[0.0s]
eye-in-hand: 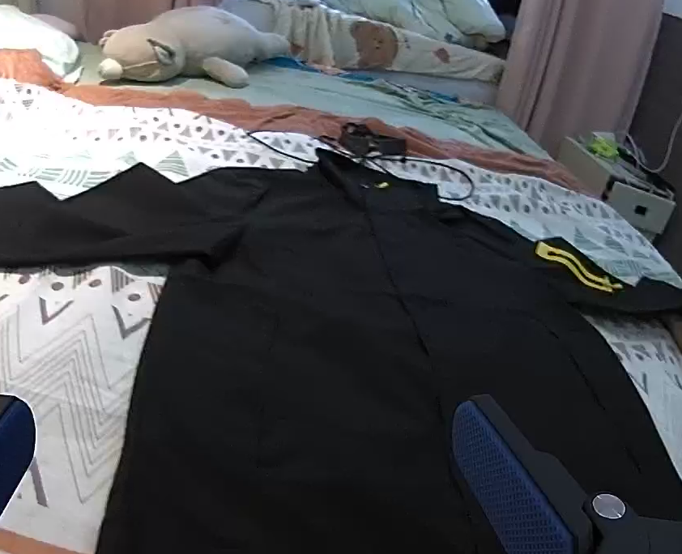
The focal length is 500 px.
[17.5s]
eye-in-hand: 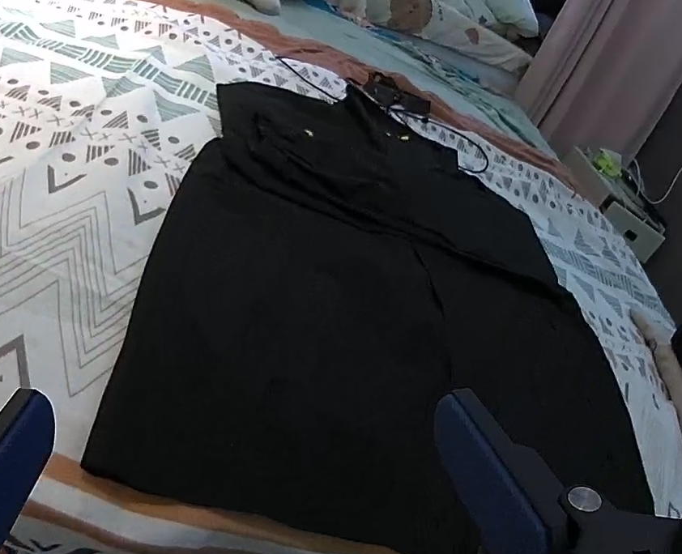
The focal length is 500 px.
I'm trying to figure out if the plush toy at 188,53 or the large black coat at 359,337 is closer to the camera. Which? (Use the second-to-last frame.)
Pretty sure it's the large black coat.
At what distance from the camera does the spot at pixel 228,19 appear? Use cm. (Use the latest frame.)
It's roughly 96.4 centimetres from the lens.
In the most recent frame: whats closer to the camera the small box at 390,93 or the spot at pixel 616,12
The small box at 390,93, by the look of it.
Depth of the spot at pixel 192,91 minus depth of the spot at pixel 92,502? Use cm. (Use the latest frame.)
42.7 centimetres.
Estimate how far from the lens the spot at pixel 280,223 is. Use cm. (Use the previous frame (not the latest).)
The camera is 67.3 centimetres from the spot at pixel 280,223.
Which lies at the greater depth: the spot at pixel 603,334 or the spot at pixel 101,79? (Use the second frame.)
The spot at pixel 603,334 is deeper.
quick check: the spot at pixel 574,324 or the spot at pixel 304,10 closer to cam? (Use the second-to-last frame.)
I'd say the spot at pixel 574,324.
